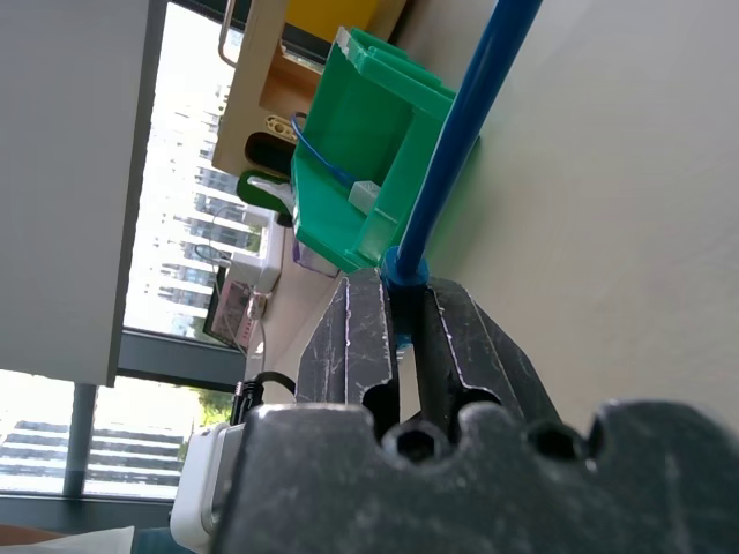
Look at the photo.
Operator: Let me know the depth of point (297, 76).
Robot: around 50.3 cm
Operator: Give me the direct distance from point (297, 76) to point (431, 172).
Robot: around 48.1 cm
Operator: Estimate the distance between the camera and point (590, 193).
Robot: around 17.4 cm
Operator: Camera-to-point (707, 477) range?
Robot: around 4.2 cm
